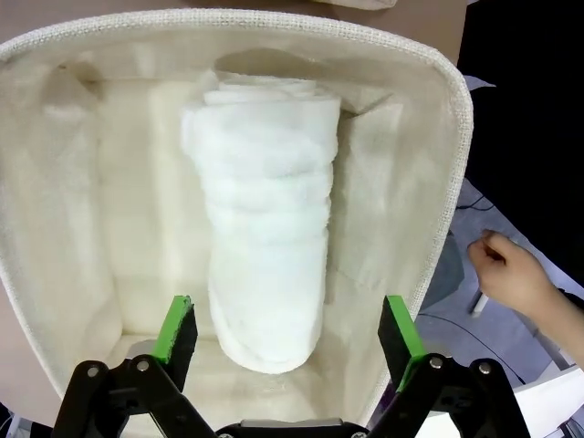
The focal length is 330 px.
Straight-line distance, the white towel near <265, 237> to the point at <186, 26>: 117 mm.
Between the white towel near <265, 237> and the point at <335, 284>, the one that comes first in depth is the white towel near <265, 237>.
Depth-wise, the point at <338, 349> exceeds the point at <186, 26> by 158 mm.
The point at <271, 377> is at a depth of 271 mm.
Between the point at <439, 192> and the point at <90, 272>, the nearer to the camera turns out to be the point at <439, 192>.
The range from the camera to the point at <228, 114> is 149 mm.
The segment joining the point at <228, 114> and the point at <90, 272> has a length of 163 mm.
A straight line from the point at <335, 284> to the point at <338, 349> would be 54 mm long.
